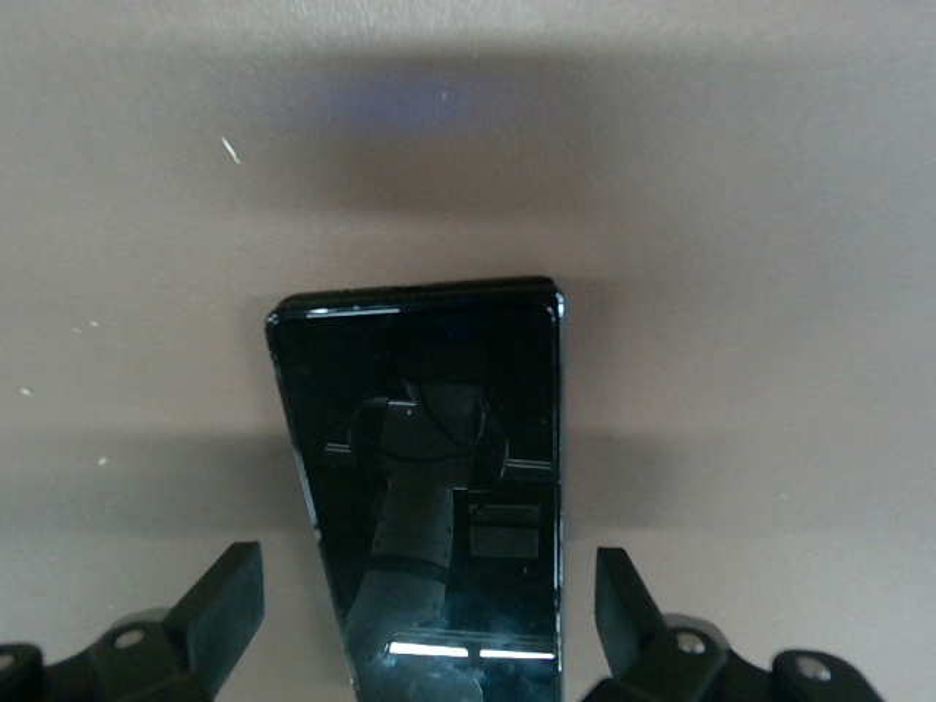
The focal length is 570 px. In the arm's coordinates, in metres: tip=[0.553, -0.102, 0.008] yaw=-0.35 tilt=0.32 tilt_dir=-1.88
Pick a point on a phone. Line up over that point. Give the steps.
Phone: at (432, 490)
Where the gripper would land: (434, 557)
Error right in the image ≈ 0.001 m
Error up in the image ≈ 0.025 m
Image right, in the arm's axes = (cos(yaw), sin(yaw)) = (cos(-0.35), sin(-0.35)) = (0.939, -0.343)
Image up, in the arm's axes = (-sin(yaw), cos(yaw)) = (0.343, 0.939)
Move = error right × image right + error up × image up = 0.001 × (0.939, -0.343) + 0.025 × (0.343, 0.939) = (0.010, 0.023) m
New position = tip + move = (0.553, -0.102) + (0.010, 0.023) = (0.563, -0.079) m
Length of the move = √(0.010² + 0.023²) = 0.025 m
Lined up to begin with (within 0.02 m)? 0.025 ≥ 0.02, so no
